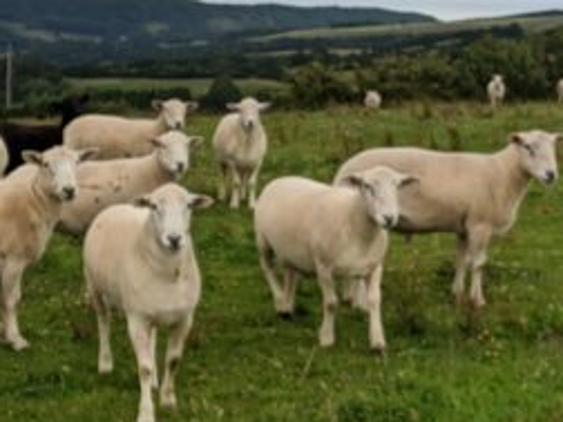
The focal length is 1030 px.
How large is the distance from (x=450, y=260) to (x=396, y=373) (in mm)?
5475

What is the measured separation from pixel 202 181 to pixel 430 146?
205 inches

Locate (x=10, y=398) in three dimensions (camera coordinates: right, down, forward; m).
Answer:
(-2.41, 1.66, 9.26)

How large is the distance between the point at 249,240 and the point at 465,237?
3.80 m

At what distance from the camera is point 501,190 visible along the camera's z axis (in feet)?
41.9

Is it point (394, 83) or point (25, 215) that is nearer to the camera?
point (25, 215)

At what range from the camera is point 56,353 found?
1061cm

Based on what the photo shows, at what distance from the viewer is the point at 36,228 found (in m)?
11.3

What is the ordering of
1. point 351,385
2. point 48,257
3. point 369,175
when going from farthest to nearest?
point 48,257 > point 369,175 > point 351,385

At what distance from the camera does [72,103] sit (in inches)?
875

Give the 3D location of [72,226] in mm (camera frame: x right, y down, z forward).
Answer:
(-2838, 209, 14009)

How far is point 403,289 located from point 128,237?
13.1 ft

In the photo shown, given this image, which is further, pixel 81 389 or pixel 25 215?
pixel 25 215

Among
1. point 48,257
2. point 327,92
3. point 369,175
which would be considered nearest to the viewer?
point 369,175

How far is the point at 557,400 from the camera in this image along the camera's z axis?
8.09 metres

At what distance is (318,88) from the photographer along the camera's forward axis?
191 ft

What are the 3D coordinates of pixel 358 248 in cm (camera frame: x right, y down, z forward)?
(80, 39, 1074)

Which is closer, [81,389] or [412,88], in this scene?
[81,389]

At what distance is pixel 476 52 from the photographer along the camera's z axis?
68002 mm

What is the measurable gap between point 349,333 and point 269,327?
0.96 meters

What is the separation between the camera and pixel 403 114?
26998 millimetres

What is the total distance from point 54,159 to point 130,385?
2.86m

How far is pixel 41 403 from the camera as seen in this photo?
9.09m
